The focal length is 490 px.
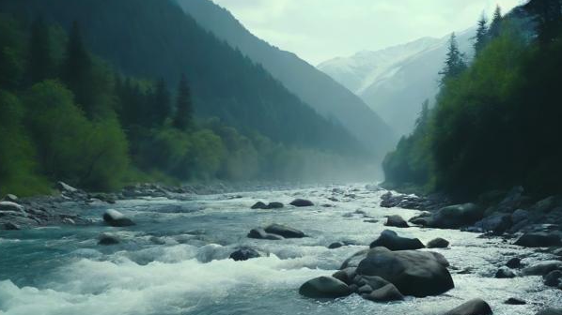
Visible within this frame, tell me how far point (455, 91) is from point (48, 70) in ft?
197

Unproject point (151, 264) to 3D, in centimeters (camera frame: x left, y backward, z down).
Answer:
(497, -1879, 415)

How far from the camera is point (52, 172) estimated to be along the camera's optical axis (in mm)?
53055

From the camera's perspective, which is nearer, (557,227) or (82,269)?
(82,269)

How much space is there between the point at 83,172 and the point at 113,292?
1786 inches

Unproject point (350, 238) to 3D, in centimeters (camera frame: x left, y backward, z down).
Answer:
(-368, -2584, 433)

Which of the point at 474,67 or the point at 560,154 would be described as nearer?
the point at 560,154

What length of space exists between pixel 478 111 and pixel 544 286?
29123mm

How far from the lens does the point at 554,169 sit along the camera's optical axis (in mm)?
31616

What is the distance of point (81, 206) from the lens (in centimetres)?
4200

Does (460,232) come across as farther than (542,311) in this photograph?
Yes

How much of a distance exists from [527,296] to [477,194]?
30.1 m

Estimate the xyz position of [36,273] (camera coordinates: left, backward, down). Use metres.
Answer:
(8.73, -17.46, 4.14)

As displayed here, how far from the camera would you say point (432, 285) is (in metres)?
14.6

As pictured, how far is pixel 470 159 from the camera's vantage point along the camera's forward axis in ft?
140

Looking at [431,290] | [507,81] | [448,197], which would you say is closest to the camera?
[431,290]

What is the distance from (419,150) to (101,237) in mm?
61860

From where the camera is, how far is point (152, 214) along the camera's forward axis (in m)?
38.5

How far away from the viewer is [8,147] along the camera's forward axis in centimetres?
3893

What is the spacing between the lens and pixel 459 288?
49.3 ft

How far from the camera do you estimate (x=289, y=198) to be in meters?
63.9

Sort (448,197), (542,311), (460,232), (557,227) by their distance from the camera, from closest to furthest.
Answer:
(542,311) < (557,227) < (460,232) < (448,197)

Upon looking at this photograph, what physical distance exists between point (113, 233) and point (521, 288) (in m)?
18.7
